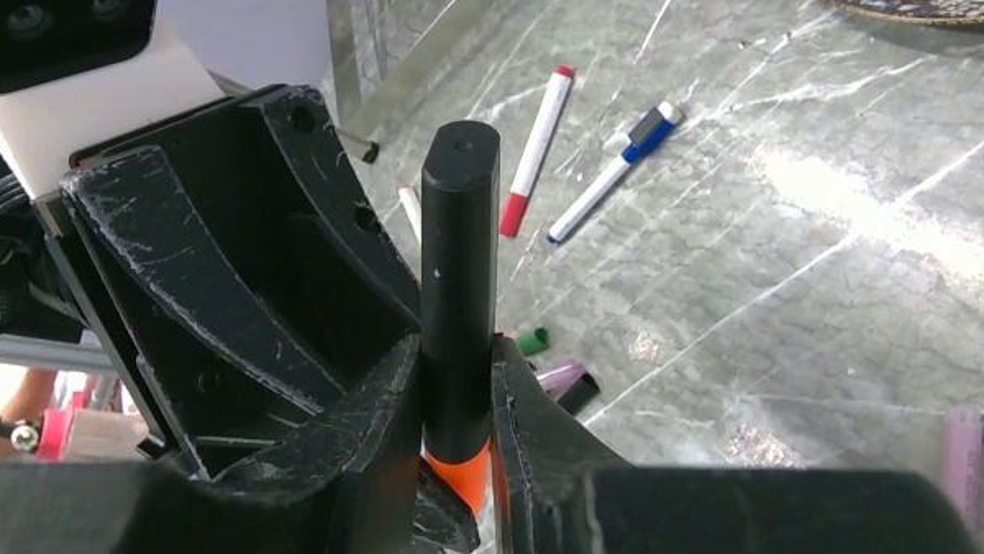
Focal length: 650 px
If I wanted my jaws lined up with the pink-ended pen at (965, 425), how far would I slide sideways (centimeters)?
right: 18.0 cm

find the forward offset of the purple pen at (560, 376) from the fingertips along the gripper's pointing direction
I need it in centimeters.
11.2 cm

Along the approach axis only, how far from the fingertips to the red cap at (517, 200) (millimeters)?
241 mm

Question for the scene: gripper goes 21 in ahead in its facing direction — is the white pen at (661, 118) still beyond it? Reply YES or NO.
NO

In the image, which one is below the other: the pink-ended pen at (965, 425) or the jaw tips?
the pink-ended pen at (965, 425)

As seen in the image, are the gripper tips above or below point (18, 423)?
above

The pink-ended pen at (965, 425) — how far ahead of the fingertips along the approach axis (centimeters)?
2.4 cm

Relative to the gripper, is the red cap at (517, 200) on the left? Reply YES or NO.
NO

